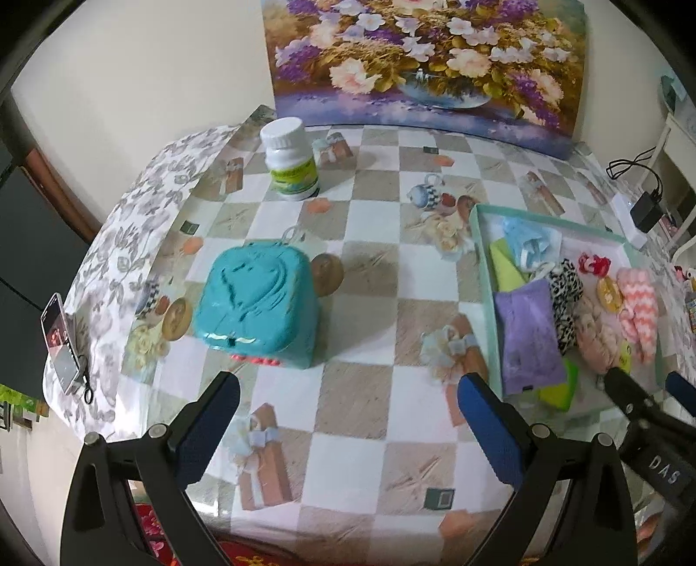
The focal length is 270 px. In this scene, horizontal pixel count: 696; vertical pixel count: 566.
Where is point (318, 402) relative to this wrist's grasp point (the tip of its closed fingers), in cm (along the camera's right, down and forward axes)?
(-2.5, 5.4, 8.9)

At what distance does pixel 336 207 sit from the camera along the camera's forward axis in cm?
32.0

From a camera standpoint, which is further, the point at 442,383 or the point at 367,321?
the point at 367,321

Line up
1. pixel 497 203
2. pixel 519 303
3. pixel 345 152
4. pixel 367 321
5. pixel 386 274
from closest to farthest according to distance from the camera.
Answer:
pixel 519 303
pixel 367 321
pixel 386 274
pixel 497 203
pixel 345 152

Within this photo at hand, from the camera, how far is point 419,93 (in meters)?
0.35

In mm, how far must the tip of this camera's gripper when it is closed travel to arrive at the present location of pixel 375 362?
107

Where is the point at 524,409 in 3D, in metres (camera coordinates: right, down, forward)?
(0.164, 0.101, 0.191)

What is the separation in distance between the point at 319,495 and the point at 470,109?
587mm

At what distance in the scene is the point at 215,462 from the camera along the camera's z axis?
7.69 inches

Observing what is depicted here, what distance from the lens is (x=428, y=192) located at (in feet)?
1.05

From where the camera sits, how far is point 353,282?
0.888ft

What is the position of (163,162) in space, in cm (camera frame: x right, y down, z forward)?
(-44.1, -32.9, 46.7)

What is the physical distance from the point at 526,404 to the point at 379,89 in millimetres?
505

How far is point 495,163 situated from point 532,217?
14.2 centimetres

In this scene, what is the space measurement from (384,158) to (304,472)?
0.41 metres

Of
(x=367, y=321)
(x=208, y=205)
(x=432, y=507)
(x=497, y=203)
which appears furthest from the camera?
(x=208, y=205)

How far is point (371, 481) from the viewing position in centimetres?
18.2

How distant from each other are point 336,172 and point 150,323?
12.63 inches

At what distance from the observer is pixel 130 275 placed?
31.3 centimetres

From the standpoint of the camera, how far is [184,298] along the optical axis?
0.27 metres

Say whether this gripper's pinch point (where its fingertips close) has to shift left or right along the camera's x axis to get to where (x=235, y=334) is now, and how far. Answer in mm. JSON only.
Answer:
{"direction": "left", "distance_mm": 71}

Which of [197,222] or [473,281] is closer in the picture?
[473,281]

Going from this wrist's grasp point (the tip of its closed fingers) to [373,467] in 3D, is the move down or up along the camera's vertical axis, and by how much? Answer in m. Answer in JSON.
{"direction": "down", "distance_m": 0.104}

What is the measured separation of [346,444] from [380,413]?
0.04 metres

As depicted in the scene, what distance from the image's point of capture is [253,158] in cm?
39.6

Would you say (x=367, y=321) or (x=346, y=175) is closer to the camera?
(x=367, y=321)

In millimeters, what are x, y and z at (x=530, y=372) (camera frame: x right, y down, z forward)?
(148, 58, 172)
